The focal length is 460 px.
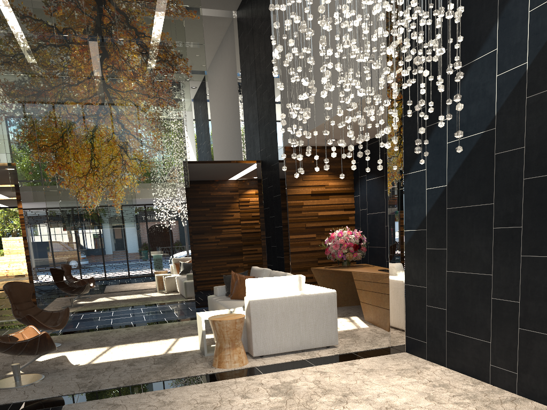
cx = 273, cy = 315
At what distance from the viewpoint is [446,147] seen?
403 cm

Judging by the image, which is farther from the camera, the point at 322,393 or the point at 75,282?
the point at 75,282

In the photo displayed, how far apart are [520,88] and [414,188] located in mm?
1371

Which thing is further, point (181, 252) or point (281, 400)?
point (181, 252)

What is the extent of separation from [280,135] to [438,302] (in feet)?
15.9

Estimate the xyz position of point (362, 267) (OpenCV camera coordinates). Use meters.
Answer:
(1.43, -0.78, 7.39)

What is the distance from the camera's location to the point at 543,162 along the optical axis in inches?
124

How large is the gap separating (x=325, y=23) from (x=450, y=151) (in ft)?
5.63

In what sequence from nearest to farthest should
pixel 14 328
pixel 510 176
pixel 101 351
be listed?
pixel 510 176, pixel 101 351, pixel 14 328

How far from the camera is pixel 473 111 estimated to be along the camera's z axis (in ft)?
12.1

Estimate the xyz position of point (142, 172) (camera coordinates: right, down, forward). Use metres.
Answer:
(-2.15, -2.36, 7.57)

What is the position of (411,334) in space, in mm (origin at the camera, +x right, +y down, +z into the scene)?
(1452, 198, 4842)

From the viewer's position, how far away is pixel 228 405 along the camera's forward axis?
3707 millimetres

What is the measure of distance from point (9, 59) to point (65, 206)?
2195mm

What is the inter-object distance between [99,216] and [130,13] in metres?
3.18

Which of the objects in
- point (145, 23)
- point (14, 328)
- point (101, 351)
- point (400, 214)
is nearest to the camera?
point (400, 214)

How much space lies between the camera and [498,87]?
11.2 ft

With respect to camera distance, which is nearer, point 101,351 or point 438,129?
point 438,129

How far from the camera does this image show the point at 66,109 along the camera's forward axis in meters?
7.10

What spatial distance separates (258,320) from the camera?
16.4 feet

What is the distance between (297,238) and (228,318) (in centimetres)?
372

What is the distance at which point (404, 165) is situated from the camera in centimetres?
463

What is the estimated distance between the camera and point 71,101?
7.11 meters
